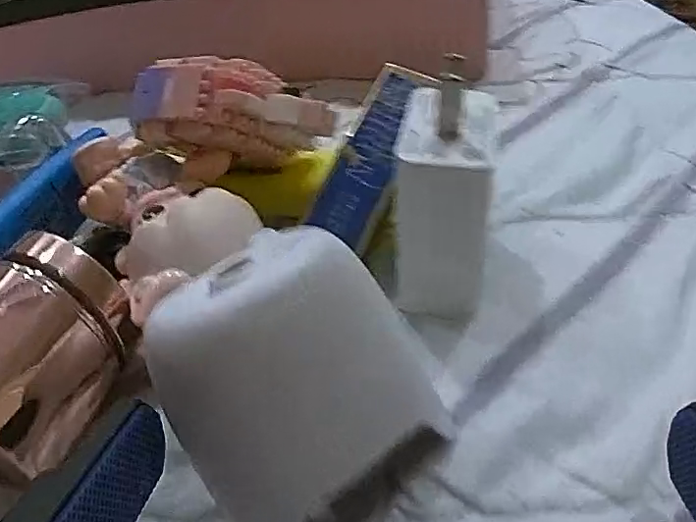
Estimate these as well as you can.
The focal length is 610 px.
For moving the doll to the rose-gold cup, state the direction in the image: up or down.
down
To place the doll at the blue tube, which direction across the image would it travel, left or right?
left
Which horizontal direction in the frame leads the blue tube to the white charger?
right
